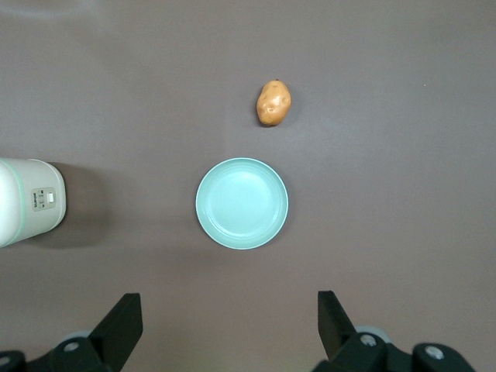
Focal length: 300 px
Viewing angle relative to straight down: 4°
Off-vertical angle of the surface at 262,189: 86°
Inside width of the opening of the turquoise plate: 18.3 centimetres
